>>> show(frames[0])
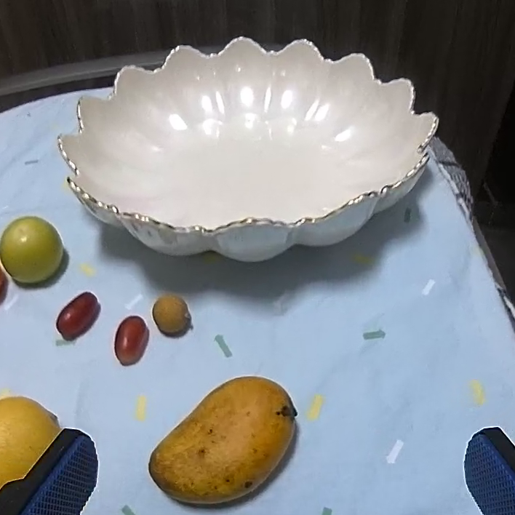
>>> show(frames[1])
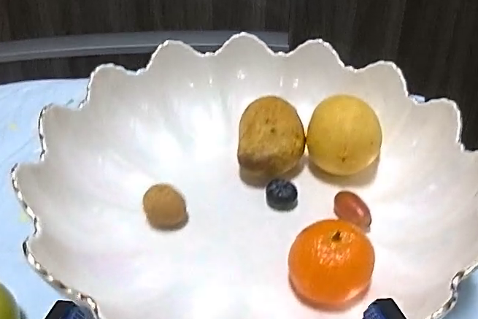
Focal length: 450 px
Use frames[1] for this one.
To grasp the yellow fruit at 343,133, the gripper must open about 2 in.
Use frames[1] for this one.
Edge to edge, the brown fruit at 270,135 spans 2 in.
